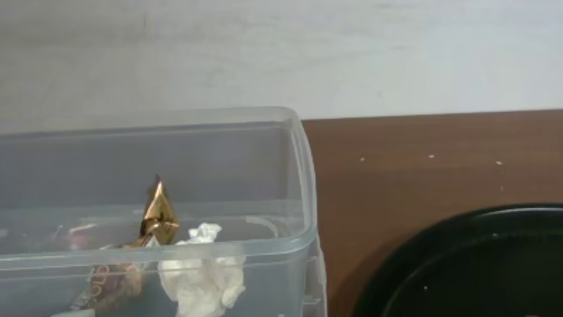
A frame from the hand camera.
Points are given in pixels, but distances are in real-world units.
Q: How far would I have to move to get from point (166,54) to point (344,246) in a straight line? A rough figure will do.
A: Somewhere around 35 centimetres.
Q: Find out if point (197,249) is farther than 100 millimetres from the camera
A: Yes.
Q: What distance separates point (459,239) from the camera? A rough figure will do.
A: About 37 centimetres.
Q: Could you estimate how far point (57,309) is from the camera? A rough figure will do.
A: Roughly 27 centimetres.
